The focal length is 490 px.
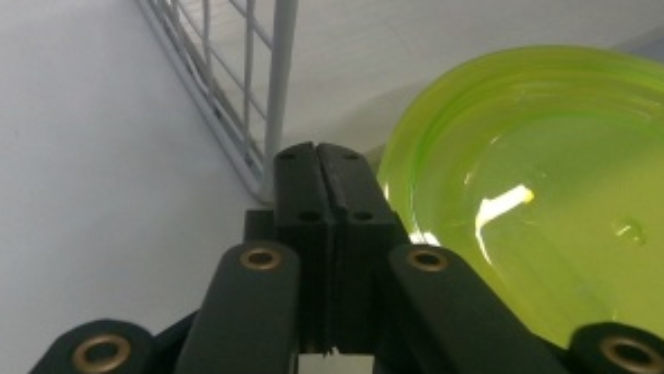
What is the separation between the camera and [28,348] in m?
0.124

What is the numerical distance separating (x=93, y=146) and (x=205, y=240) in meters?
0.054

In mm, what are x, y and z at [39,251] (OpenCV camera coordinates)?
(-89, 20, 139)

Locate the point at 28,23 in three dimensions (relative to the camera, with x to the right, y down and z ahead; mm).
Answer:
(-124, -67, 187)

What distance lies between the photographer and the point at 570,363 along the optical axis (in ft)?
0.213

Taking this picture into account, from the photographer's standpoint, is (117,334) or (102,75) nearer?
(117,334)

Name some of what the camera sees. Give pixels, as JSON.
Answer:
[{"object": "bowl", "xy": [595, 207]}]

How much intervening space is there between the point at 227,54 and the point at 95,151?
0.059m

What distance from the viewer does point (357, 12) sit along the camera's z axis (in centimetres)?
20.1

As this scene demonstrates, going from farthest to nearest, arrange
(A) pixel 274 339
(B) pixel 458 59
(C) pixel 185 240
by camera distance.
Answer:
(B) pixel 458 59, (C) pixel 185 240, (A) pixel 274 339

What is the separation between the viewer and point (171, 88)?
0.180m

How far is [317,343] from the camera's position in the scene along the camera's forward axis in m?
0.090

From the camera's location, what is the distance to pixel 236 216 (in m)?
0.158

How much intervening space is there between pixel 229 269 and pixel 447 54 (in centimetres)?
15.0

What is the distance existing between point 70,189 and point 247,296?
11.2cm

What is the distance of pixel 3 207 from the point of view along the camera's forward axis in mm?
144

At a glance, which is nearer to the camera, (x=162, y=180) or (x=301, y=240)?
(x=301, y=240)

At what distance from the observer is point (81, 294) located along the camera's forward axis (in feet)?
0.442
